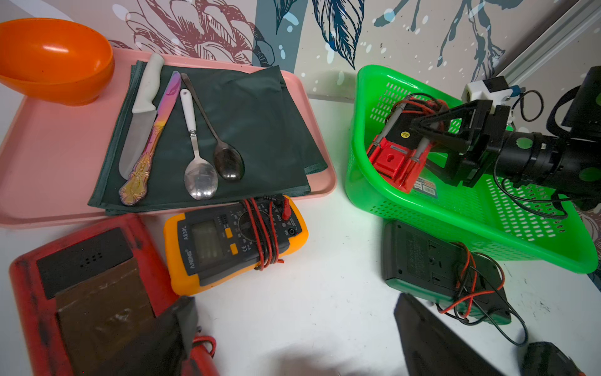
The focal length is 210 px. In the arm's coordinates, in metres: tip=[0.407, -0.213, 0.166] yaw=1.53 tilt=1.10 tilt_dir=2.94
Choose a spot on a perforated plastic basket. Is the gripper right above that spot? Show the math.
Perforated plastic basket: at (423, 221)
Spot straight below the gripper: (252, 322)
Error right in the picture ≈ 0.214 m
Error up in the picture ≈ 0.112 m
Picture right, in the arm's axes = (cos(yaw), sin(yaw)) = (cos(1.53), sin(1.53)) = (0.041, 0.999)
Picture up, in the arm's axes = (-sin(yaw), cos(yaw)) = (-0.999, 0.041)
Move = error right * picture right + error up * picture up = 0.214 * (0.041, 0.999) + 0.112 * (-0.999, 0.041) = (-0.103, 0.218) m
Target = tip + move = (0.407, -0.213) + (-0.103, 0.218) = (0.304, 0.005) m
Distance to move = sqrt((-0.103)^2 + 0.218^2) = 0.241 m
Lined up (within 0.02 m)? 0.241 >= 0.02, so no
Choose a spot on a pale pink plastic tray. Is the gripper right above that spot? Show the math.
Pale pink plastic tray: at (59, 156)
Spot straight below the gripper: (252, 322)
Error right in the picture ≈ -0.234 m
Error up in the picture ≈ 0.145 m
Picture right, in the arm's axes = (cos(yaw), sin(yaw)) = (cos(1.53), sin(1.53)) = (0.041, 0.999)
Picture up, in the arm's axes = (-sin(yaw), cos(yaw)) = (-0.999, 0.041)
Move = error right * picture right + error up * picture up = -0.234 * (0.041, 0.999) + 0.145 * (-0.999, 0.041) = (-0.154, -0.228) m
Target = tip + move = (0.407, -0.213) + (-0.154, -0.228) = (0.253, -0.441) m
Distance to move = sqrt((-0.154)^2 + (-0.228)^2) = 0.275 m
Lined up (within 0.02 m)? 0.275 >= 0.02, so no
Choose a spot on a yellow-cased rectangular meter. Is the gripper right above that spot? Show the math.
Yellow-cased rectangular meter: at (234, 240)
Spot straight below the gripper: (252, 322)
Error right in the picture ≈ -0.032 m
Error up in the picture ≈ 0.062 m
Picture right, in the arm's axes = (cos(yaw), sin(yaw)) = (cos(1.53), sin(1.53)) = (0.041, 0.999)
Picture up, in the arm's axes = (-sin(yaw), cos(yaw)) = (-0.999, 0.041)
Move = error right * picture right + error up * picture up = -0.032 * (0.041, 0.999) + 0.062 * (-0.999, 0.041) = (-0.063, -0.029) m
Target = tip + move = (0.407, -0.213) + (-0.063, -0.029) = (0.344, -0.242) m
Distance to move = sqrt((-0.063)^2 + (-0.029)^2) = 0.069 m
Lined up (within 0.02 m)? 0.069 >= 0.02, so no
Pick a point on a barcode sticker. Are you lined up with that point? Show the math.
Barcode sticker: at (424, 188)
Spot straight below the gripper: (252, 322)
Error right in the picture ≈ 0.285 m
Error up in the picture ≈ 0.198 m
Picture right, in the arm's axes = (cos(yaw), sin(yaw)) = (cos(1.53), sin(1.53)) = (0.041, 0.999)
Picture up, in the arm's axes = (-sin(yaw), cos(yaw)) = (-0.999, 0.041)
Move = error right * picture right + error up * picture up = 0.285 * (0.041, 0.999) + 0.198 * (-0.999, 0.041) = (-0.186, 0.293) m
Target = tip + move = (0.407, -0.213) + (-0.186, 0.293) = (0.221, 0.080) m
Distance to move = sqrt((-0.186)^2 + 0.293^2) = 0.347 m
Lined up (within 0.02 m)? 0.347 >= 0.02, so no
